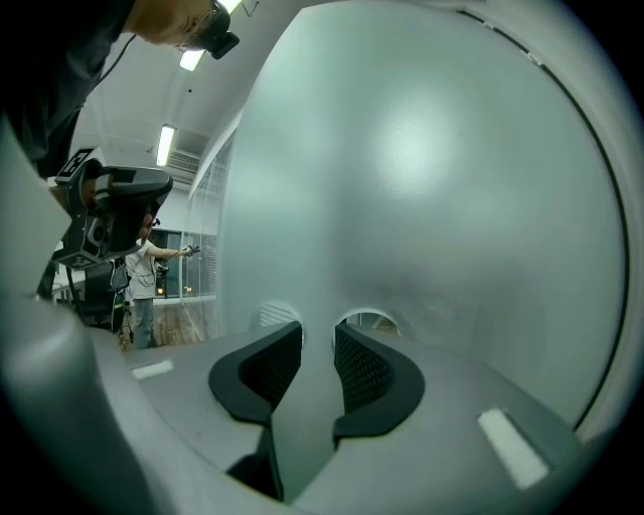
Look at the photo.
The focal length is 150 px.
The photo places point (196,146) at a depth of 7.6 ft.
The photo places point (201,140) at a depth of 7.4 ft.
The straight-line distance between point (201,140) and point (196,146) is 0.7 ft.
